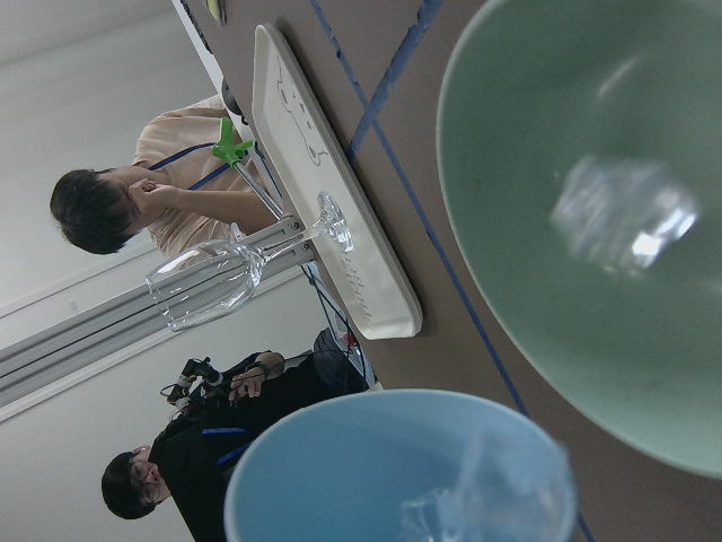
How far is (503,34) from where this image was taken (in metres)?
0.147

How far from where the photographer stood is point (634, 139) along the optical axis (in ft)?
0.557

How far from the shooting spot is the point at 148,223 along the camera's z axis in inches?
52.57

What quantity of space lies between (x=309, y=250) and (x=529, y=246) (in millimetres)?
556

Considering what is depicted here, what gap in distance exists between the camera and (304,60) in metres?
0.439

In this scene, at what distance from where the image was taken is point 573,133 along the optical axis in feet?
0.597

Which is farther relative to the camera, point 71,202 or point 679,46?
point 71,202

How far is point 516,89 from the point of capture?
0.169 metres

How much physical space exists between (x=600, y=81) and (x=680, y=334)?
3.37 inches

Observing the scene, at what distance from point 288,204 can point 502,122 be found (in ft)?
1.941

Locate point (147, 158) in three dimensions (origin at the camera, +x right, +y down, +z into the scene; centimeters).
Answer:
(-59.2, -31.8, 144.9)

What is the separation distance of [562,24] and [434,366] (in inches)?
14.94

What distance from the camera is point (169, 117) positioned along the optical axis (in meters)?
1.505

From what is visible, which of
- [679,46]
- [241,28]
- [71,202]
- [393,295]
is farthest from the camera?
[71,202]

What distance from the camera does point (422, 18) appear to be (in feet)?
0.859

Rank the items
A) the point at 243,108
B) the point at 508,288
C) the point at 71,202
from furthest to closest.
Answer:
the point at 71,202, the point at 243,108, the point at 508,288

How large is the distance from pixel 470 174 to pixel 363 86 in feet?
0.641

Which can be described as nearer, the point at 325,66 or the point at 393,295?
the point at 325,66

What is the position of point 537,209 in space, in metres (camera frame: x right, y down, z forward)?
(0.066, -0.024, 0.196)

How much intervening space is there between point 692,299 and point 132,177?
4.351 ft

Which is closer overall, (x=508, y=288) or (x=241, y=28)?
(x=508, y=288)

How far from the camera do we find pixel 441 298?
1.329ft

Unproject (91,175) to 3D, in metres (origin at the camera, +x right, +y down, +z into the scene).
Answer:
(-0.636, -0.232, 1.237)
